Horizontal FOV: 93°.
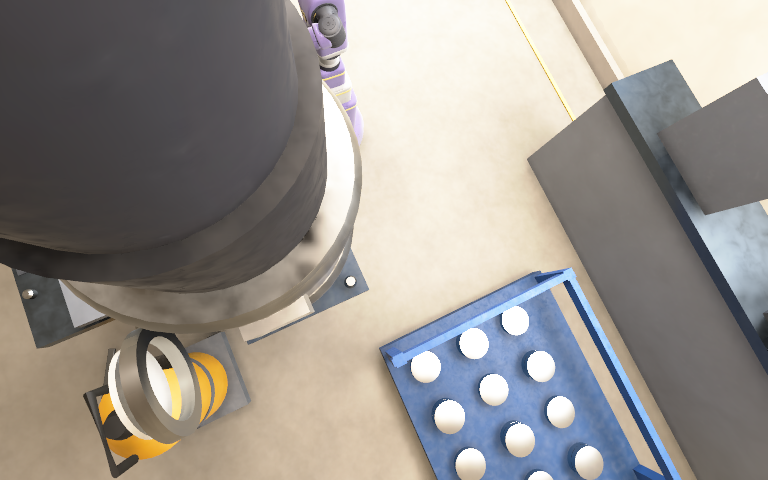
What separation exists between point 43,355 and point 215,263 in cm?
253.6

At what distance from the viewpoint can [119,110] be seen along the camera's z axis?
0.569 feet

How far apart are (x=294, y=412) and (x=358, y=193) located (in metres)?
2.00

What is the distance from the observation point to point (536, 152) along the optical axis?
2.58 meters

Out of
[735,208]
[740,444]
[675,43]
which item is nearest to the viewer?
[735,208]

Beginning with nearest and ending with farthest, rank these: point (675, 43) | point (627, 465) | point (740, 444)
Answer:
point (740, 444) → point (627, 465) → point (675, 43)

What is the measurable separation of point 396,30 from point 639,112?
179.7 centimetres

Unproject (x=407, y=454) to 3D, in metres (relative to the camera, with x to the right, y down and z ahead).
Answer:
(0.142, 1.297, 2.223)

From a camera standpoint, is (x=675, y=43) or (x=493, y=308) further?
(x=675, y=43)

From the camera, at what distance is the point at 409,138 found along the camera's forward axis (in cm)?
262.7

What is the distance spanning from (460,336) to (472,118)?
1577mm

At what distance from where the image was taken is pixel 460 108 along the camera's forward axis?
272.5 cm

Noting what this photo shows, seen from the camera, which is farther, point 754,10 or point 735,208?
point 754,10

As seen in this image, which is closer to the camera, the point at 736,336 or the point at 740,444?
the point at 736,336

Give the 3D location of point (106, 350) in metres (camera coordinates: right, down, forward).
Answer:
(-1.609, 0.641, 2.132)

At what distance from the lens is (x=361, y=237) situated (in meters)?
2.44

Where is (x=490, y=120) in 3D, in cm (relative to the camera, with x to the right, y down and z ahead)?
(79.3, -89.0, 273.6)

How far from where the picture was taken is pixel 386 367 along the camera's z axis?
7.563ft

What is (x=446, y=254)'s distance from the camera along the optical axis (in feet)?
8.19

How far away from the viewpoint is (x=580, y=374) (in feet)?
7.70

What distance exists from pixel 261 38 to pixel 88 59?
117 millimetres

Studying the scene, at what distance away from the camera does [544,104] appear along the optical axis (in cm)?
282.1

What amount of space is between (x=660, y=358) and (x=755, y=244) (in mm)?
897
